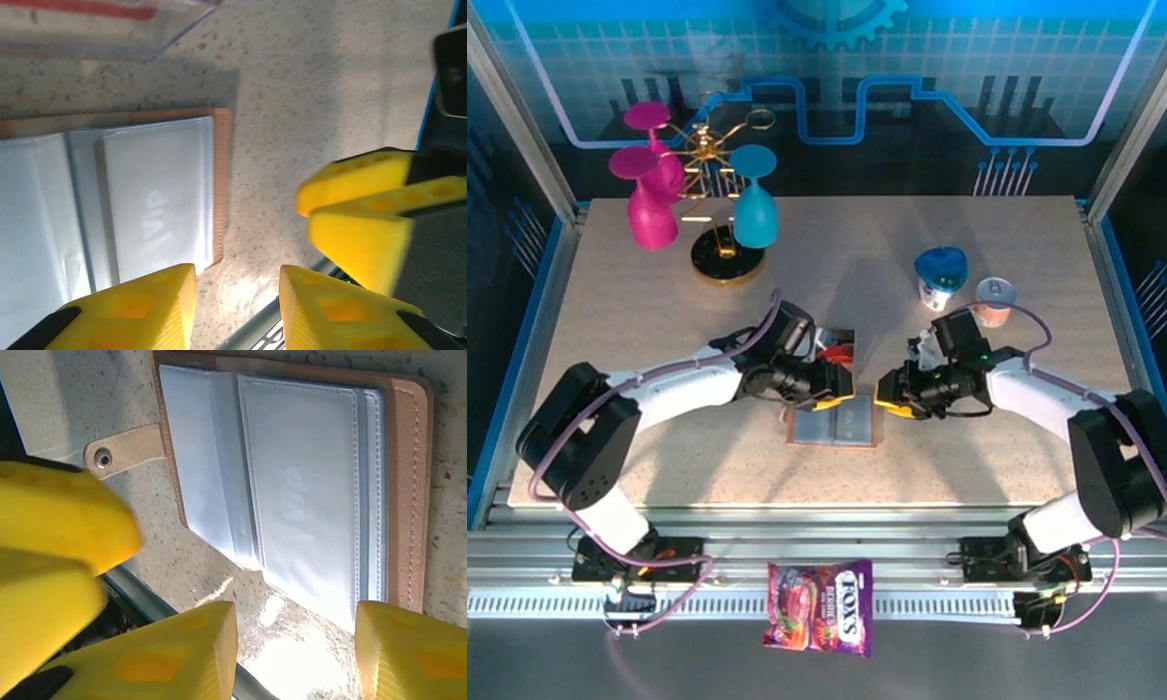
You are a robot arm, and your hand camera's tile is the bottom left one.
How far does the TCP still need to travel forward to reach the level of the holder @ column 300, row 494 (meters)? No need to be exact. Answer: 0.07 meters forward.
